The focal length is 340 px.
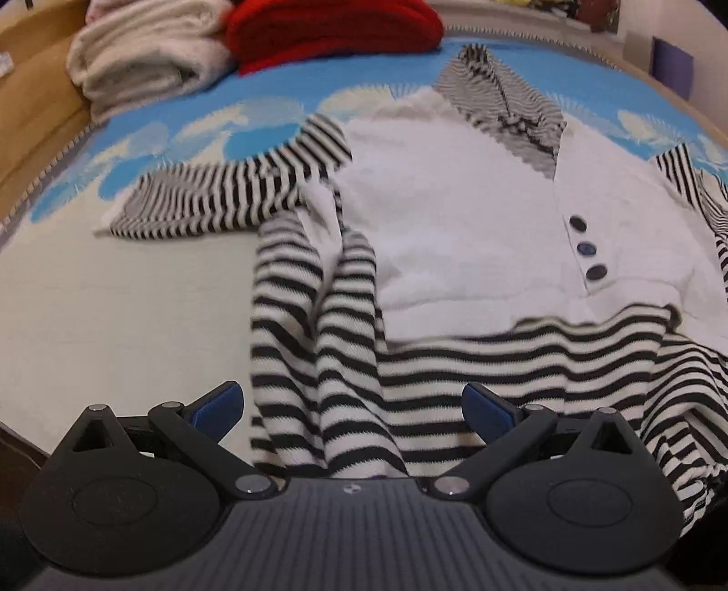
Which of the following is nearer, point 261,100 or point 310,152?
point 310,152

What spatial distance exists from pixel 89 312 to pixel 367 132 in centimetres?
40.5

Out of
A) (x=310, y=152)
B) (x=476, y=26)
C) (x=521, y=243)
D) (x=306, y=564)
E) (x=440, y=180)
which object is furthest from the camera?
(x=476, y=26)

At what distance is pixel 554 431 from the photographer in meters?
0.081

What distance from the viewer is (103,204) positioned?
0.424 meters

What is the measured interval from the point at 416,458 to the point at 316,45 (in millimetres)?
947

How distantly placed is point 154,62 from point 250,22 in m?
0.308

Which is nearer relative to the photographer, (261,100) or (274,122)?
(274,122)

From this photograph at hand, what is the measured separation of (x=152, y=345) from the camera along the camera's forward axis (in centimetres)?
24.3

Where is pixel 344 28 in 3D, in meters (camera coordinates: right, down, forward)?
(-0.030, -0.710, 0.662)

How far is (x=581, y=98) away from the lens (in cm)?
48.2

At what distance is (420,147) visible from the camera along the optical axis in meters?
0.376

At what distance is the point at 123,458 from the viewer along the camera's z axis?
5.7 cm

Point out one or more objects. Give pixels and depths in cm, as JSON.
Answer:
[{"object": "red folded blanket", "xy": [331, 27], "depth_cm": 65.7}, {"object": "bed", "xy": [113, 318], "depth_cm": 26.9}, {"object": "hood", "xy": [500, 95], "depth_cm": 44.9}]

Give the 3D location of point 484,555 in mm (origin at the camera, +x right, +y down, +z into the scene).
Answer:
(20, 40, 40)

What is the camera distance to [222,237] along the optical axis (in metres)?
0.312

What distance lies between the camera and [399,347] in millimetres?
213

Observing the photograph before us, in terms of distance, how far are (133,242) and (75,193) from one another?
38.1 cm
